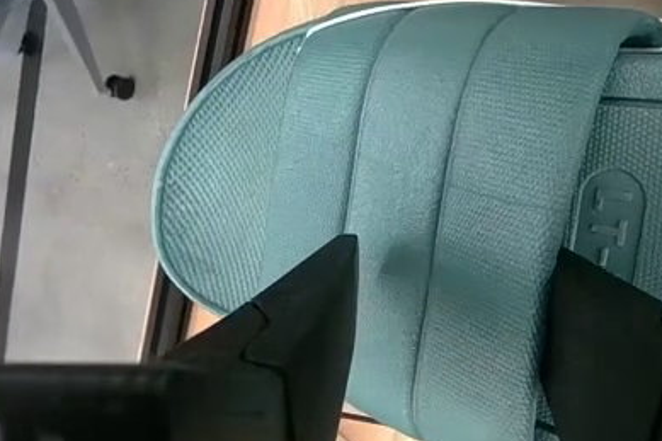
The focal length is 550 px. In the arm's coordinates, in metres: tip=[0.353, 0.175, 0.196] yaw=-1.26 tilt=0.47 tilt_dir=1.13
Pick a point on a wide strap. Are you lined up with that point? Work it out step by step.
Wide strap: pixel (458, 143)
Going straight down, the gripper lands at: (443, 260)
Offset right in the picture ~ 0.004 m
Offset up in the picture ~ 0.023 m
Picture right, in the arm's axes = (cos(yaw), sin(yaw)) = (cos(-1.26), sin(-1.26)) = (0.306, -0.952)
Picture up, in the arm's axes = (-sin(yaw), cos(yaw)) = (0.952, 0.306)
Move = offset right * picture right + offset up * picture up = 0.004 * (0.306, -0.952) + 0.023 * (0.952, 0.306) = (0.023, 0.003) m
Goal = tip + move = (0.353, 0.175) + (0.023, 0.003) = (0.376, 0.178) m
Length of the move = sqrt(0.023**2 + 0.003**2) = 0.023 m
Lined up (within 0.02 m)? 0.023 >= 0.02, so no
